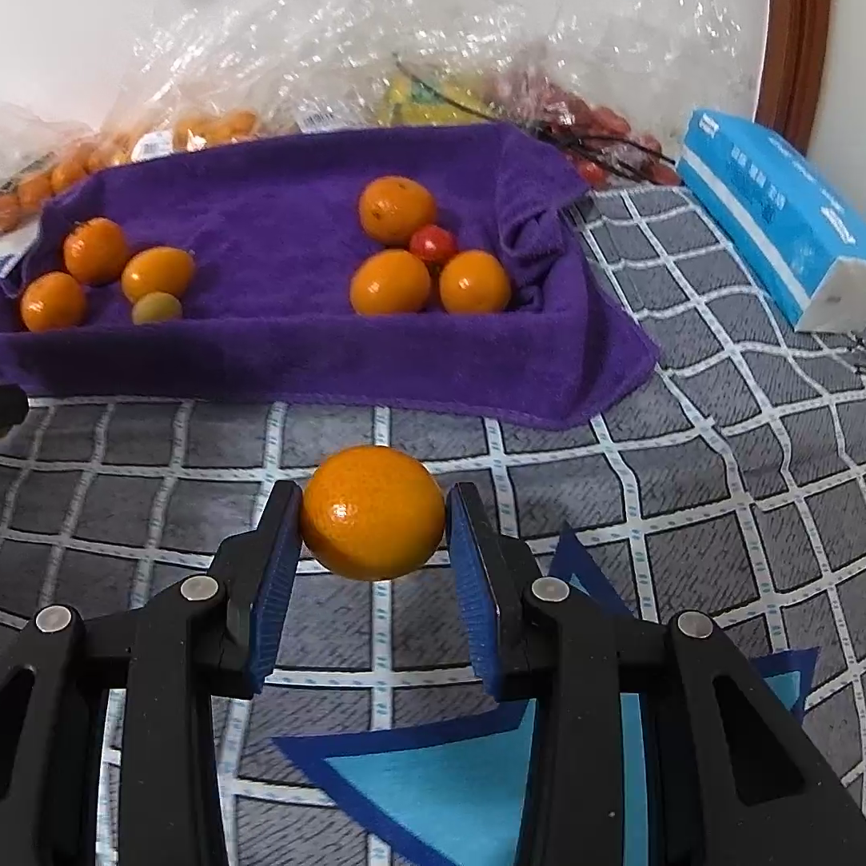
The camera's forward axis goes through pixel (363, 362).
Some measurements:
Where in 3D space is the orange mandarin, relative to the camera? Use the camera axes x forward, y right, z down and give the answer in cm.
[10.6, -0.1, 3.2]
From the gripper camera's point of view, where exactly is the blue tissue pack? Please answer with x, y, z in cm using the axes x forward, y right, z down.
[18.9, 21.9, -7.7]
